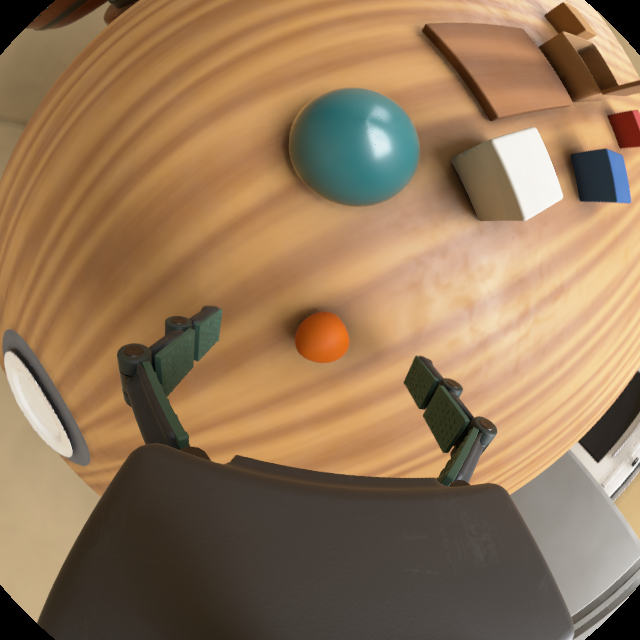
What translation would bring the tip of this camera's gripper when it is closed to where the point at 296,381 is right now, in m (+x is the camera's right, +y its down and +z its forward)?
(-0.020, 0.036, 0.053)

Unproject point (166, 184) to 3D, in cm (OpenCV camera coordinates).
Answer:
(-13.1, -11.6, 16.4)

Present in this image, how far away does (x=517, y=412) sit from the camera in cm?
24.7

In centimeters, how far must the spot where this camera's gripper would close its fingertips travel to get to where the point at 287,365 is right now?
5.9

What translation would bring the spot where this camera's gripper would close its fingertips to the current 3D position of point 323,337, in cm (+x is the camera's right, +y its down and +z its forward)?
(0.3, -0.8, -0.1)

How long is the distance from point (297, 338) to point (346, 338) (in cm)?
3.5

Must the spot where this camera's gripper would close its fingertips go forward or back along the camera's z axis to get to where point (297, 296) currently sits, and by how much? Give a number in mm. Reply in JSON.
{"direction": "forward", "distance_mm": 28}

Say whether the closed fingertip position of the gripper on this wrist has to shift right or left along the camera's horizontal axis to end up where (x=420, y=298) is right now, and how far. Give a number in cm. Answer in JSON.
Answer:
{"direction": "right", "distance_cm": 8.5}

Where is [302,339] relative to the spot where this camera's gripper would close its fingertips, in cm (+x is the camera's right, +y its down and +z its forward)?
(-1.1, -0.6, 0.4)

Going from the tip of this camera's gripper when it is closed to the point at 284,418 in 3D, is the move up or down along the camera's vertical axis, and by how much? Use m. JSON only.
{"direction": "down", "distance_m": 0.079}

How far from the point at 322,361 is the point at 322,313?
0.035 meters

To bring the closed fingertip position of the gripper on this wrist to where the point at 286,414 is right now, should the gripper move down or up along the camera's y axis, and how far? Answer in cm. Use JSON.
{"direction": "down", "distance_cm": 7.4}

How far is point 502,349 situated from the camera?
21.5 centimetres

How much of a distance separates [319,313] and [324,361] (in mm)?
36

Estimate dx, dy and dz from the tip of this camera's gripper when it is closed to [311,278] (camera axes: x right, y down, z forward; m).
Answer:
(-0.006, -0.052, 0.023)

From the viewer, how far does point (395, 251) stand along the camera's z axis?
186 millimetres

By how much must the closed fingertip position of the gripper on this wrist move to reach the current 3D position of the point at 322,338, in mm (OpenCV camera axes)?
(3, -7, -1)

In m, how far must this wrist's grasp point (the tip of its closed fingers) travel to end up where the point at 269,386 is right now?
0.083

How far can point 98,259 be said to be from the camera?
0.594 feet

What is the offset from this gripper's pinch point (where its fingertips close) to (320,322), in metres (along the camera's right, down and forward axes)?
(0.001, -0.018, 0.005)
